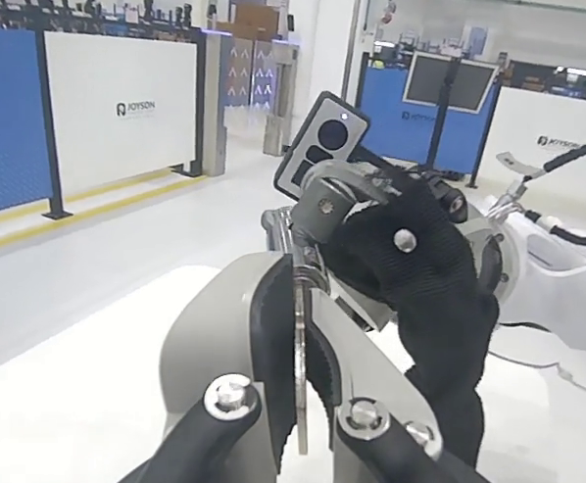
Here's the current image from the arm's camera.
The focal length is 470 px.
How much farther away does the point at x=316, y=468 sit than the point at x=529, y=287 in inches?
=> 4.2 inches
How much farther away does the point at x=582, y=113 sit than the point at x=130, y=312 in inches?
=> 116.3 inches
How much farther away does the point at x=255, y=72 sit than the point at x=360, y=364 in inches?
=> 171.5 inches
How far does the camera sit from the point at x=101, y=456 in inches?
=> 15.7 inches
